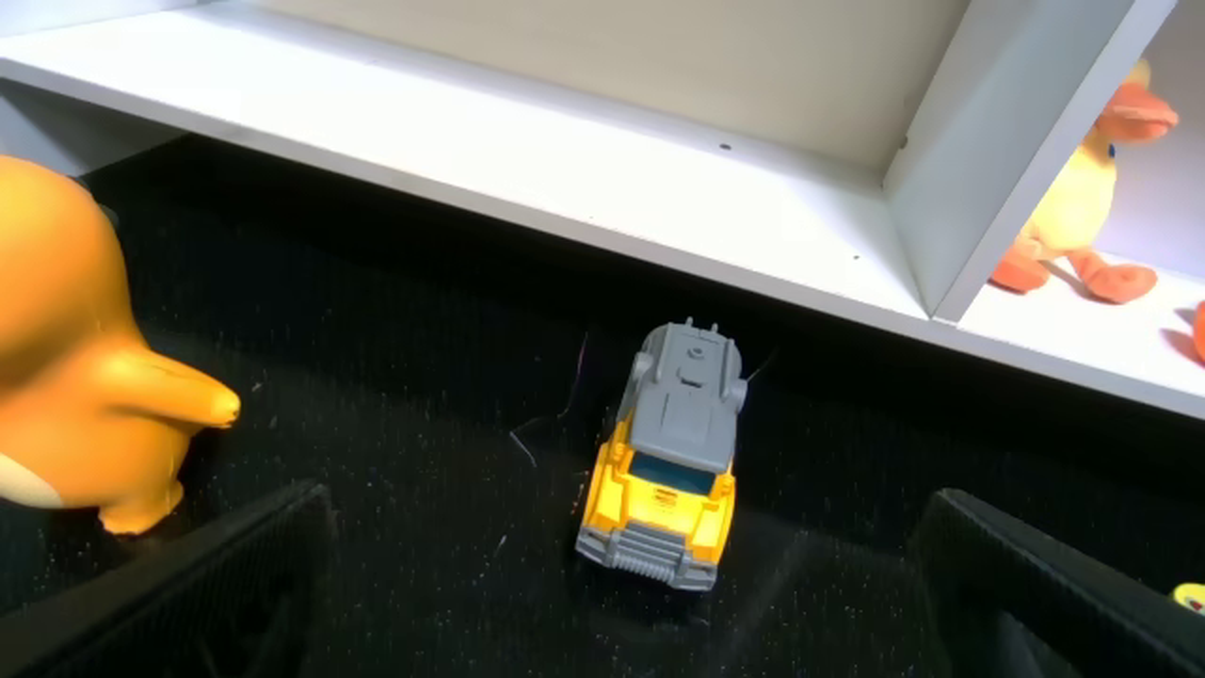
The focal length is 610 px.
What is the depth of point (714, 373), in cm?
25.8
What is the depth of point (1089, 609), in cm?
6.0
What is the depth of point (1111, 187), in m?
0.32
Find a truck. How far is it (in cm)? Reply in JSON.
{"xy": [663, 462], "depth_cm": 23.6}
